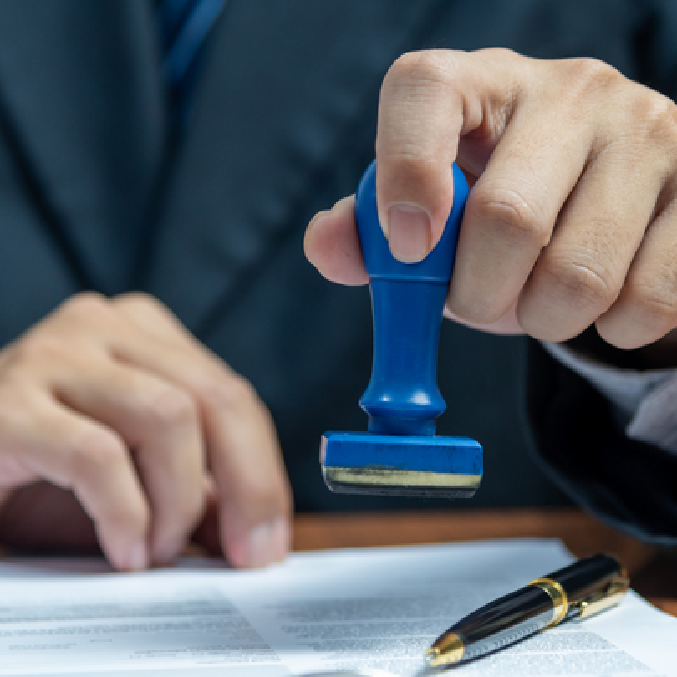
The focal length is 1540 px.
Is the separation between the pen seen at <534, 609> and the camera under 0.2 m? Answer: no
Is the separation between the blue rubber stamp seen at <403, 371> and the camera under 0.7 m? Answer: yes
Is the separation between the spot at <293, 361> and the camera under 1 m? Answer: yes
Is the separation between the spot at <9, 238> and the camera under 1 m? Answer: yes
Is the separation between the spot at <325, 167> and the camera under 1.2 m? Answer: yes
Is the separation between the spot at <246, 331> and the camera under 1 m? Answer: yes
